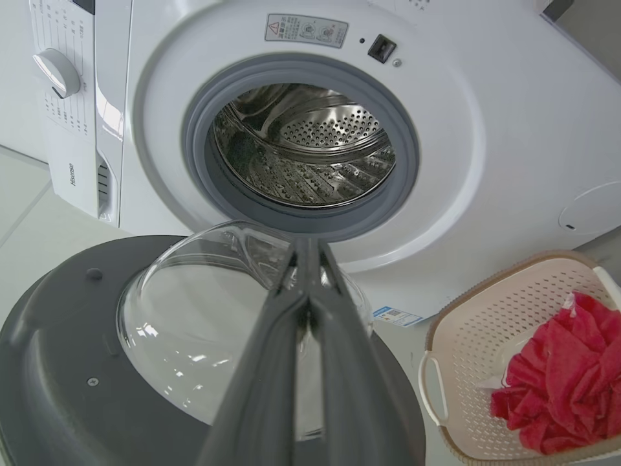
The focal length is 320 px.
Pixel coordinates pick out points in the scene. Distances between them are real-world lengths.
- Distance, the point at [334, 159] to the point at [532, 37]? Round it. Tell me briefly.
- Roughly 24 inches.
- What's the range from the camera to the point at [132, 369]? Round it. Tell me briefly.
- Roughly 10 inches from the viewpoint.
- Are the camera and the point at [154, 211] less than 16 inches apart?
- no
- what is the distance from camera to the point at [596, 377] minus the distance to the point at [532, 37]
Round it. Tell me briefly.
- About 3 inches.
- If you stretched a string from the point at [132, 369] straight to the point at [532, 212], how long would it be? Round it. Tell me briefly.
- Close to 21 inches.
